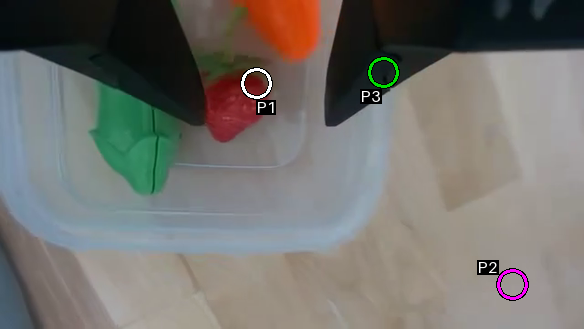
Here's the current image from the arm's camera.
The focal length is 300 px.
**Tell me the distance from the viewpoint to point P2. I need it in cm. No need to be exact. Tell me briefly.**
Maybe 18 cm.

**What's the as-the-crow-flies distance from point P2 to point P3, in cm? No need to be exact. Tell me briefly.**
That's roughly 19 cm.

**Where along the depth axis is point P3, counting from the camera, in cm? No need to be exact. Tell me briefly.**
Estimated at 7 cm.

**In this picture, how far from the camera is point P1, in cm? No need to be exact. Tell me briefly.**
I'd say 13 cm.

